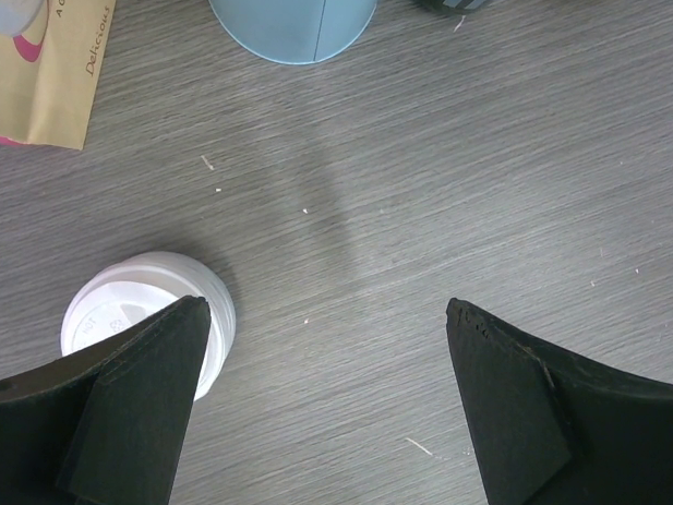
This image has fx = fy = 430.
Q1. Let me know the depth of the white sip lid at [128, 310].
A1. approx. 22.8 cm

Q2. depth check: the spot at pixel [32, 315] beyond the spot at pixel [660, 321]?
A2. no

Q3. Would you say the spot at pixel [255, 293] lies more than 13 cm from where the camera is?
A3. yes

